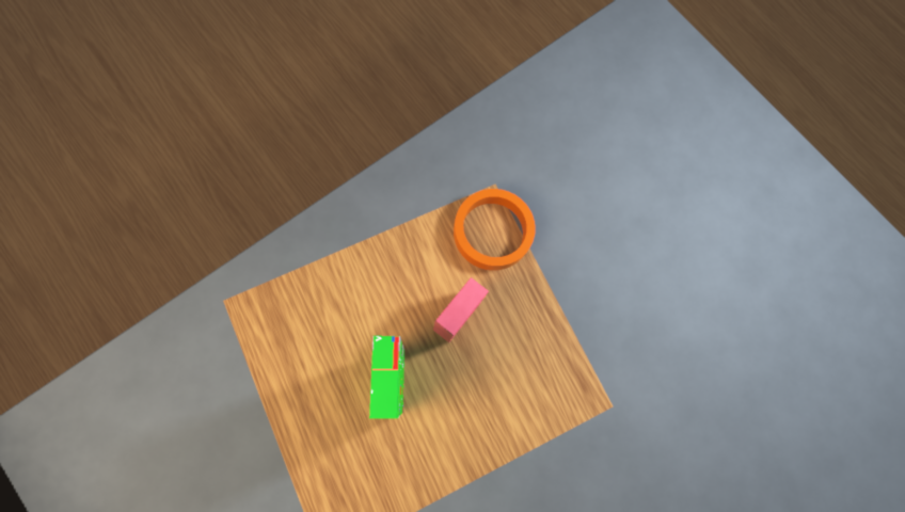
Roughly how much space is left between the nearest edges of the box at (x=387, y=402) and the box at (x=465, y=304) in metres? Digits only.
0.041
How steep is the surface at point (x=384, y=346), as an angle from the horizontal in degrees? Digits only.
0
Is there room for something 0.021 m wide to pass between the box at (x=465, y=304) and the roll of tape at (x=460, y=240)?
Yes.
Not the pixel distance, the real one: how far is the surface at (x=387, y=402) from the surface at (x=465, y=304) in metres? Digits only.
0.151
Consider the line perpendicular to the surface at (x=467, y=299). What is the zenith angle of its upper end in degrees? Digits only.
0
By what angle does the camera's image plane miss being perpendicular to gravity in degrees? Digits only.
15
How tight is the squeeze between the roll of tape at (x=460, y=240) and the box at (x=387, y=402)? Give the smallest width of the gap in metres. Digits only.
0.131
